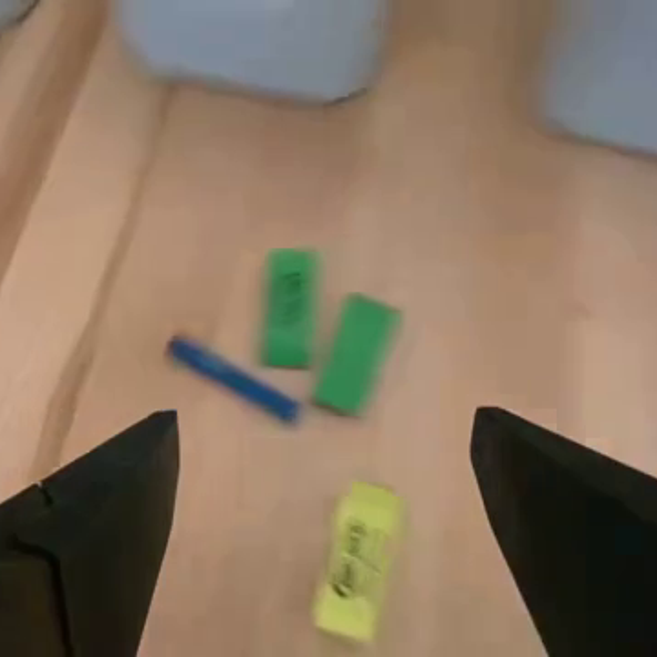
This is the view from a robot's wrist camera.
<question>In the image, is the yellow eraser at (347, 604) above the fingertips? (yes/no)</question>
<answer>no</answer>
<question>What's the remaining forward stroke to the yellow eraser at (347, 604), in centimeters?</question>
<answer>5.2 centimeters</answer>
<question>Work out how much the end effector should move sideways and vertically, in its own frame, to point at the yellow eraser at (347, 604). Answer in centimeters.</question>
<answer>right: 1.6 centimeters / down: 9.4 centimeters</answer>
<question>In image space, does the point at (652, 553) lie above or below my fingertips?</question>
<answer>below</answer>
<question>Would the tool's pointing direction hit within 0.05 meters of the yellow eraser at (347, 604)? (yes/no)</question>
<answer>no</answer>
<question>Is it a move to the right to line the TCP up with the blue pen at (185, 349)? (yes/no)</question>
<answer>no</answer>
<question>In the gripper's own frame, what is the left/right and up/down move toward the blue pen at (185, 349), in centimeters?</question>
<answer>left: 4.2 centimeters / down: 3.0 centimeters</answer>
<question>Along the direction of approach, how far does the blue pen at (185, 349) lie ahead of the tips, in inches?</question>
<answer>4.5 inches</answer>
